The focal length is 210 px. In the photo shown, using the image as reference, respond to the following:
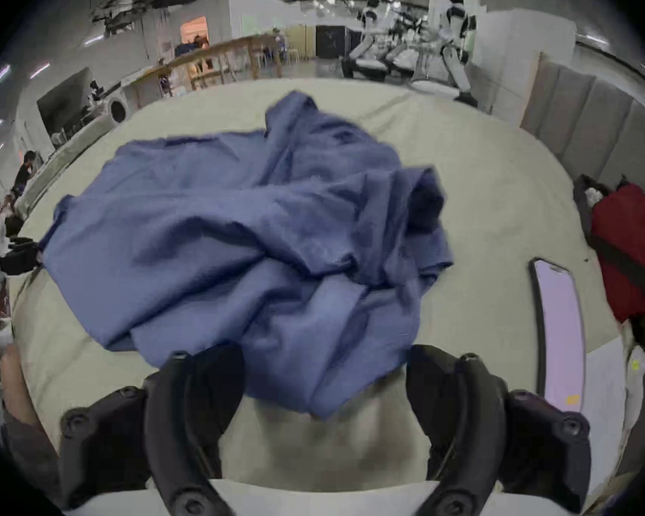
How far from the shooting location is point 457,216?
177 mm

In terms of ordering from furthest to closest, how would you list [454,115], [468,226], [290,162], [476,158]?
1. [454,115]
2. [476,158]
3. [290,162]
4. [468,226]

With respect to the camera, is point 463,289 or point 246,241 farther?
point 246,241

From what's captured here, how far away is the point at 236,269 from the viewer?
0.190 metres

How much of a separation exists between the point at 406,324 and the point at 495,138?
18.96 inches

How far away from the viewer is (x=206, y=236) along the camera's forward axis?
201 mm

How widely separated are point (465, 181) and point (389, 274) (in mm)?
179

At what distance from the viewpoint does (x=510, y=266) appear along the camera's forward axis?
0.143 metres

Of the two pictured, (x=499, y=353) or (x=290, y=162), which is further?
(x=290, y=162)

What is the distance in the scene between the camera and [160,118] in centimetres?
47.1

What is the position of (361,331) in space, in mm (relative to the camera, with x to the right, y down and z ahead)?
(30, 58, 159)

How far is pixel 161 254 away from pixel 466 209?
325 mm

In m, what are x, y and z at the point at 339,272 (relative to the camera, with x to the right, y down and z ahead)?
(0.015, 0.012, 0.185)

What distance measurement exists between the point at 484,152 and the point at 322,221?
12.53 inches

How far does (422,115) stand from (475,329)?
0.437m

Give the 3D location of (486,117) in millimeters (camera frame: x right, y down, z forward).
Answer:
(526, -449, 450)

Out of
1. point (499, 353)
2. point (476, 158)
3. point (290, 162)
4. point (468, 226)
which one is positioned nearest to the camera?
point (499, 353)

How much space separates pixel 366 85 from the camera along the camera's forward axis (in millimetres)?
541

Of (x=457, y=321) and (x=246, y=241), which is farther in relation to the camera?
(x=246, y=241)

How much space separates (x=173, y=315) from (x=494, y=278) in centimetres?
28.5

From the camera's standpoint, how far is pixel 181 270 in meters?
0.184

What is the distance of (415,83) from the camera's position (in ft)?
4.866

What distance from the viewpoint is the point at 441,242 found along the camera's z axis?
151 millimetres
